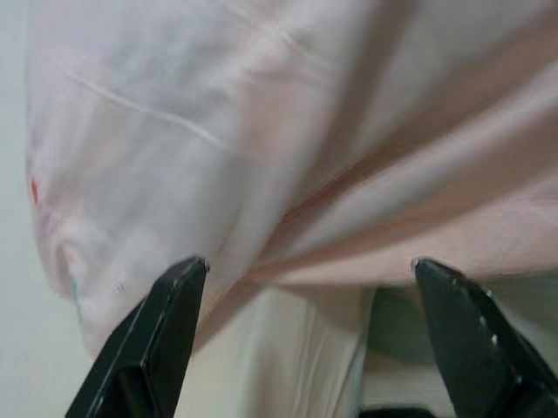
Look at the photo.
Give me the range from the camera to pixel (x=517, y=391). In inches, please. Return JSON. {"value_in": 2.6}
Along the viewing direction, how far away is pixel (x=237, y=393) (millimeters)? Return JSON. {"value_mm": 194}
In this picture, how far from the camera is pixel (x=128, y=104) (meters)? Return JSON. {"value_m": 0.134}
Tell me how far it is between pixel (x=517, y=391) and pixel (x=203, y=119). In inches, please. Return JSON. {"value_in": 4.4}
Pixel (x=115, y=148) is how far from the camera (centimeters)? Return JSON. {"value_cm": 14.3}
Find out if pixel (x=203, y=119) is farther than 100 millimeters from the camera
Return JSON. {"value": true}
